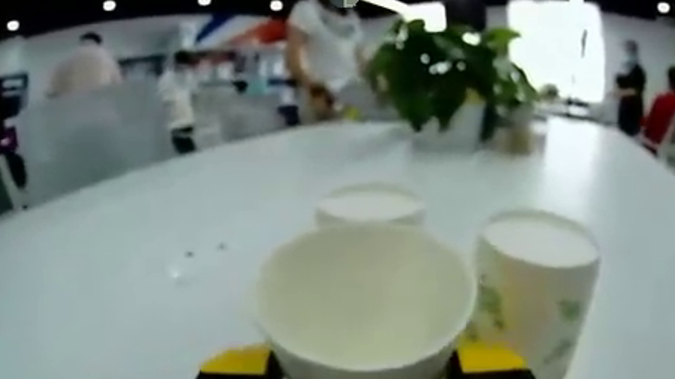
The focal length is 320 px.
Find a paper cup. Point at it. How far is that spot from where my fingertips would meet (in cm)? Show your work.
Where the fingertips would meet: pixel (349, 331), depth ≈ 12.4 cm
Paper cup: pixel (363, 202), depth ≈ 15.5 cm
Forward = object depth - fingertip depth = 15.5 - 12.4 = 3.1 cm
Right of the fingertips ≈ 0.7 cm
Down from the fingertips ≈ -5.3 cm
Total distance = sqrt(forward^2 + right^2 + down^2) = sqrt(3.1^2 + 0.7^2 + (-5.3)^2) = 6.2 cm
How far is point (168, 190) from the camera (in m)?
0.509
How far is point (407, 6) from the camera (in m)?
5.240
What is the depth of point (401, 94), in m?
0.642
